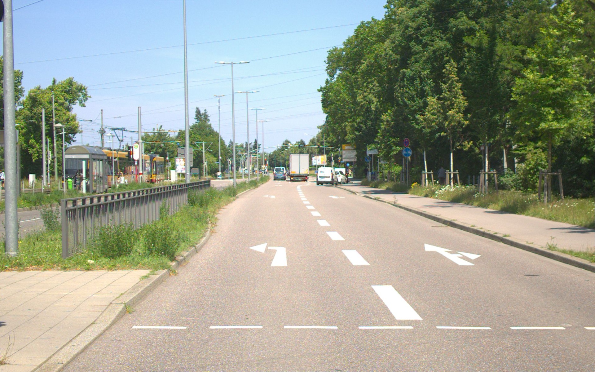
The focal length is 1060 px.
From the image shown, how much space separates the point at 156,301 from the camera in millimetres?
12011

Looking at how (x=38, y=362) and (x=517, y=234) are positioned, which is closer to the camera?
(x=38, y=362)

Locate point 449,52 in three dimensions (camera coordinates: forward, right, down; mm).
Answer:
(58428, 8495, -7098)

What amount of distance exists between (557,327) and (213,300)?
3954 mm

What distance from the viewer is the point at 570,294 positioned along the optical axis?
12.8 m

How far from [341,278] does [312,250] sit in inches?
200

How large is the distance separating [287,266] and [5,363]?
887cm

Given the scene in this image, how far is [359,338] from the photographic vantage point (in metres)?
9.41

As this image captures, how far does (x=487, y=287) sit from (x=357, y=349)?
4942 millimetres

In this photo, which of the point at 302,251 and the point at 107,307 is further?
the point at 302,251

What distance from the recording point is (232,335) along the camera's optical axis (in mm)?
9513

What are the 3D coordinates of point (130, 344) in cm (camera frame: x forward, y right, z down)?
(907, -141, 138)

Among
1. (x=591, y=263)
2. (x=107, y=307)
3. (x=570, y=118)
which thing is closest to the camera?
(x=107, y=307)

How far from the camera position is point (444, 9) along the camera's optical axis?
60948 millimetres

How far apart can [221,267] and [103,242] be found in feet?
6.01

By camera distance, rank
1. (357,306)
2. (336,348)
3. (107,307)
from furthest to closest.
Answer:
(357,306)
(107,307)
(336,348)

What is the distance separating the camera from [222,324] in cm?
1031

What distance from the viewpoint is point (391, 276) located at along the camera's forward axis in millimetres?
14906

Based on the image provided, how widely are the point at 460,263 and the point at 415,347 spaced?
807cm

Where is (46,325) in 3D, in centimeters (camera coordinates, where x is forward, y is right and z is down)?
(975, -228, 130)

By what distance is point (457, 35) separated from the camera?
5916 cm

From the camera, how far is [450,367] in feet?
26.8

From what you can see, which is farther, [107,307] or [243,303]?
[243,303]
